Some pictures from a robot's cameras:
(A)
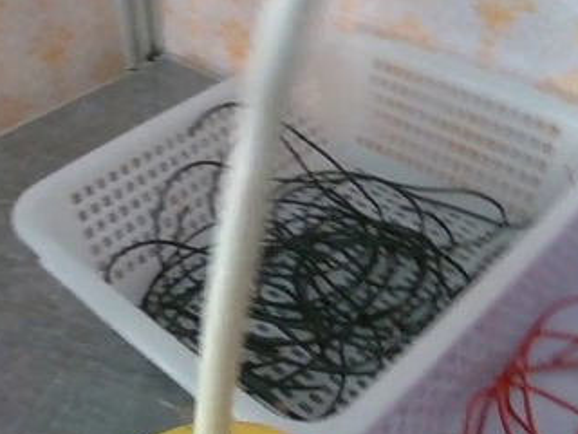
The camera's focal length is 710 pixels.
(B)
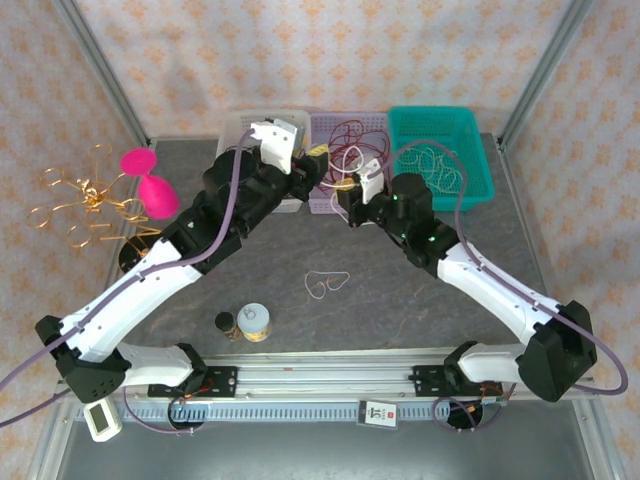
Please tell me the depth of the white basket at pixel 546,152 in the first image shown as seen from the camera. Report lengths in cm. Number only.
53.1
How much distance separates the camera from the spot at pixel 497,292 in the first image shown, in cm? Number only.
37.8
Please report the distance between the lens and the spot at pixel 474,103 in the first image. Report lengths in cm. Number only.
55.7
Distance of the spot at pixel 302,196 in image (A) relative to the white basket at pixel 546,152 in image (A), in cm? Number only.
18.8
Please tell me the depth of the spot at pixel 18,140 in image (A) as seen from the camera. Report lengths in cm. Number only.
67.6
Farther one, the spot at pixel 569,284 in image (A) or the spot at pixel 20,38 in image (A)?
spot at pixel 20,38 in image (A)
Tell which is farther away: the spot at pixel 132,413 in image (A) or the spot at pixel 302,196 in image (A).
spot at pixel 302,196 in image (A)
